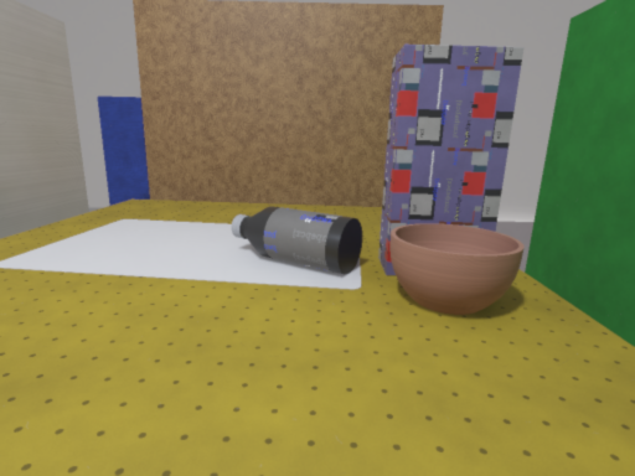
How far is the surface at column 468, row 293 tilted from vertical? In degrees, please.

21

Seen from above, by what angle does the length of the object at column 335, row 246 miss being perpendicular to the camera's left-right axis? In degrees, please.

60

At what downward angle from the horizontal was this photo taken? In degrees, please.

15

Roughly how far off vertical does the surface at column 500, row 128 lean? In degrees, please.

0

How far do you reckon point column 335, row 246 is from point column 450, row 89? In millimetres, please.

188

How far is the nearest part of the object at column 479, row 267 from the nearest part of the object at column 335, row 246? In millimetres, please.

50

